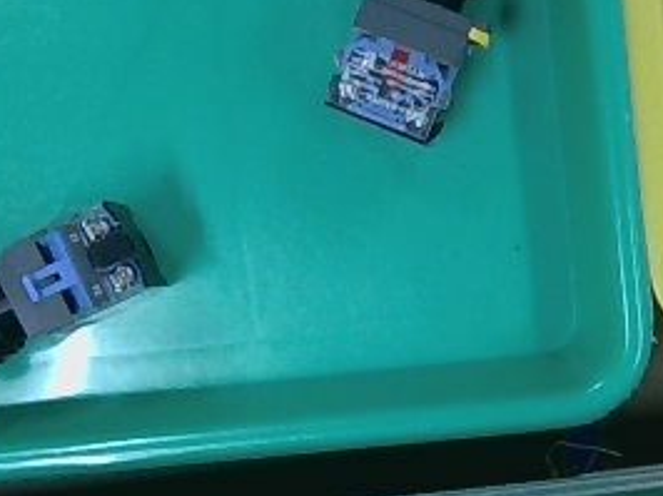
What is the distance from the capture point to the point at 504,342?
0.37 meters

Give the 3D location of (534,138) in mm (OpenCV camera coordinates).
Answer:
(64, -35, 366)

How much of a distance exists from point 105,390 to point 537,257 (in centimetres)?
14.7

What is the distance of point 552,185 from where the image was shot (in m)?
0.36

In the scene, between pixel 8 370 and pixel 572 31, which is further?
pixel 8 370

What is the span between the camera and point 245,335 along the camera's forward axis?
14.96 inches

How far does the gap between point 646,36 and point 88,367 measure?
0.20m

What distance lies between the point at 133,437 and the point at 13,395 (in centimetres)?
5.1

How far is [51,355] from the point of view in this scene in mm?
388

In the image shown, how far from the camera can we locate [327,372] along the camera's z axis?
37.7 cm

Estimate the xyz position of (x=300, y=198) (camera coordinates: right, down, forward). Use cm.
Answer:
(-1.0, -1.6, 37.7)

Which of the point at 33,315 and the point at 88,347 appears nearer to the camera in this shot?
the point at 33,315

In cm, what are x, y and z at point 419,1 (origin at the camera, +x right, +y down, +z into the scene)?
(2.6, -7.1, 34.1)

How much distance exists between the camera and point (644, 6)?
1.114 feet

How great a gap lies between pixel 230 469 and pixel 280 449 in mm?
33

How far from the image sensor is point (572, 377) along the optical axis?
0.35 metres

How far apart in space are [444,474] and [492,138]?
0.364ft

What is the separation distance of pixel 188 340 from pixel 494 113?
0.12 metres

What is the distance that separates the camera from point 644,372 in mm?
370

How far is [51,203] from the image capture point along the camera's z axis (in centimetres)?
38.6
